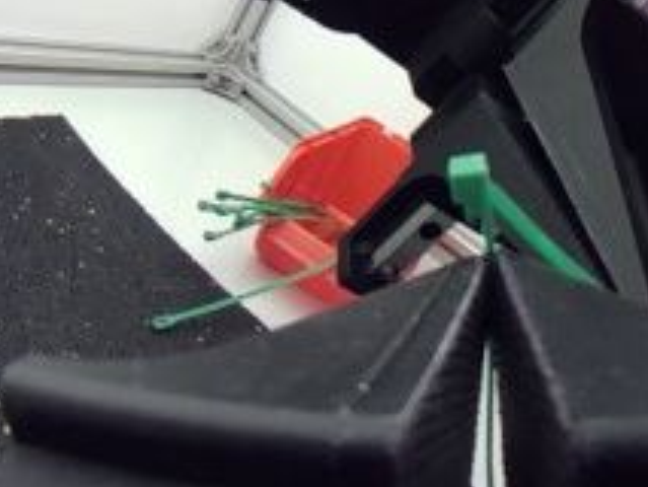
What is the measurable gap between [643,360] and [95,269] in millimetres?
509

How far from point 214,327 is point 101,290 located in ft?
0.30

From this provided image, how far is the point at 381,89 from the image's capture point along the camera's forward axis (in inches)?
35.88

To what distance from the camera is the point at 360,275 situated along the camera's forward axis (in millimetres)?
211

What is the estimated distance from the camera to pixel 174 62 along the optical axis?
0.90 metres

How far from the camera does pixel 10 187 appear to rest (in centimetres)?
54.1

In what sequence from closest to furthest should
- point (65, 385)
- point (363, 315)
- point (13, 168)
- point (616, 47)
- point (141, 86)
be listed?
point (65, 385) < point (363, 315) < point (616, 47) < point (13, 168) < point (141, 86)

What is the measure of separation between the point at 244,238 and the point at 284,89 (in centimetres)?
37.4

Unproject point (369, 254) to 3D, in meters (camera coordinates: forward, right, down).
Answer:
(0.208, 0.014, 0.003)

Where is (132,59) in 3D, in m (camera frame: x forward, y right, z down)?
(0.832, -0.249, -0.218)

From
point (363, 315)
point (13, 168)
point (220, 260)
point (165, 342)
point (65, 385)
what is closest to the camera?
point (65, 385)

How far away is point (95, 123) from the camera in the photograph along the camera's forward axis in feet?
2.40

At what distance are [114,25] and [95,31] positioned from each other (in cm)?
2.9

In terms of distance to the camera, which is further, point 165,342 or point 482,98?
point 165,342

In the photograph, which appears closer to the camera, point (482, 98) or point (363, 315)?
point (363, 315)

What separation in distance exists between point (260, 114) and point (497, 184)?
861mm

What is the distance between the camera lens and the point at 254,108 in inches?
38.73

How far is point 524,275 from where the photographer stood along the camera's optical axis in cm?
9.1

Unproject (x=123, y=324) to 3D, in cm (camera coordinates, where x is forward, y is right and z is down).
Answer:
(49.0, -14.7, 6.3)

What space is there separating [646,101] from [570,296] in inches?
3.75

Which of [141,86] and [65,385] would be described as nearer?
[65,385]

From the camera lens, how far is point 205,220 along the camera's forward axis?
689mm

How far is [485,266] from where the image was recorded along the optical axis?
0.10m
